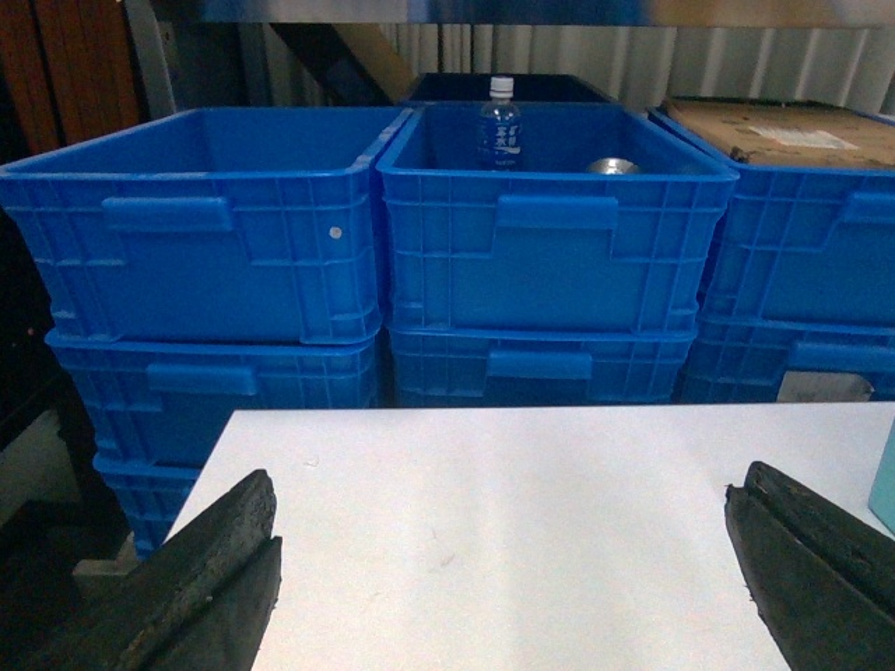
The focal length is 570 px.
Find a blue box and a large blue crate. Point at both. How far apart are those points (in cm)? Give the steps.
Blue box: pixel (160, 399), depth ≈ 55.9 cm
Large blue crate: pixel (551, 245), depth ≈ 51.5 cm
Gap in the image plane ≈ 40.7 cm
Depth gap = 55.9 − 51.5 = 4.4 cm
Straight-line distance = √(gap in the image plane² + depth gap²) = √(40.7² + 4.4²) = 40.9 cm
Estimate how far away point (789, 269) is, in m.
0.561
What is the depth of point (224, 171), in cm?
83.3
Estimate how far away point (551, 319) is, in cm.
55.9
